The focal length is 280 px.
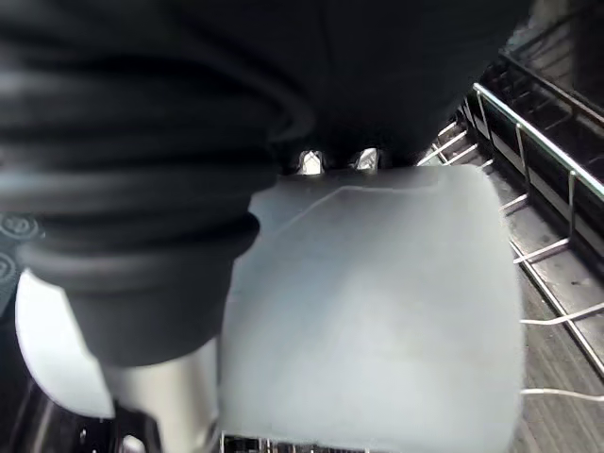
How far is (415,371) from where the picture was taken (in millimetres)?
66

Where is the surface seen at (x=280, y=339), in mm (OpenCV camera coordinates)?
(-4, 26, 74)

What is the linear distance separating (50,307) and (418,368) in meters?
0.097

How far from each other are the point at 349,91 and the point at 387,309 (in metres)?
0.053

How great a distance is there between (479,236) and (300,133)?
56 millimetres

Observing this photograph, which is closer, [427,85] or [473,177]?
[427,85]

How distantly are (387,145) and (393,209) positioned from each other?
0.021 meters

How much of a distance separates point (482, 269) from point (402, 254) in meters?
0.020

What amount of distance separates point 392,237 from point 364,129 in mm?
31

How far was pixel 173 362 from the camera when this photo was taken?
0.066 metres

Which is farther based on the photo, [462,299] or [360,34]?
[462,299]

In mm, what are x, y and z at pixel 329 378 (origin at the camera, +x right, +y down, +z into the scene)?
(9, 34, 70)

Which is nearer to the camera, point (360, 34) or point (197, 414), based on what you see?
point (360, 34)

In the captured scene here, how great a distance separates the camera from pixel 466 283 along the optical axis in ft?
0.238

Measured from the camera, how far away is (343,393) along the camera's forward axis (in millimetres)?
69

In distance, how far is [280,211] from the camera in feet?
0.278

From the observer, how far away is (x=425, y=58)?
0.057m

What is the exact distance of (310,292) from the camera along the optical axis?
0.076 m

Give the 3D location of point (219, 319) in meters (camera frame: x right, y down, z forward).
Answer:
(-0.018, 0.020, 0.069)

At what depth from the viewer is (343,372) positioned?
0.069 metres

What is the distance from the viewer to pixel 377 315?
0.072m
